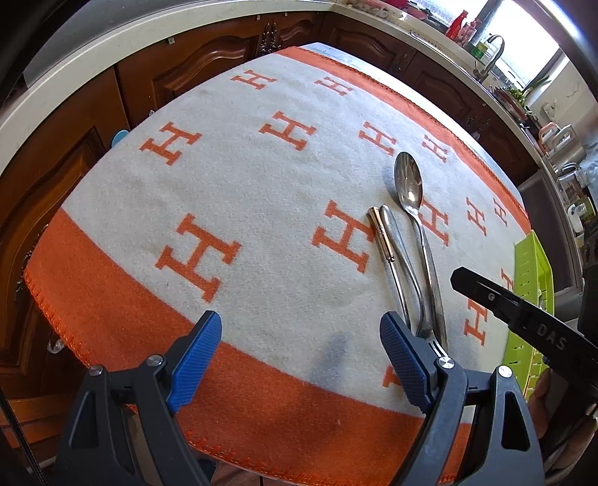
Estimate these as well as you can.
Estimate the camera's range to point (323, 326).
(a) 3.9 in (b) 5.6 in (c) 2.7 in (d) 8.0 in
(b) 5.6 in
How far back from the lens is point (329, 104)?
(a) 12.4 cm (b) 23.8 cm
(b) 23.8 cm
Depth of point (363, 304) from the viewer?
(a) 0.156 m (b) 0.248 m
(a) 0.156 m
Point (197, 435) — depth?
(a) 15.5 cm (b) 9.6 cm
(b) 9.6 cm
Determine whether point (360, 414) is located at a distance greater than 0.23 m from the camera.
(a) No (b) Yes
(a) No
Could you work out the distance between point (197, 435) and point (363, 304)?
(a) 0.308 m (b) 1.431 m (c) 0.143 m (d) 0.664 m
(c) 0.143 m
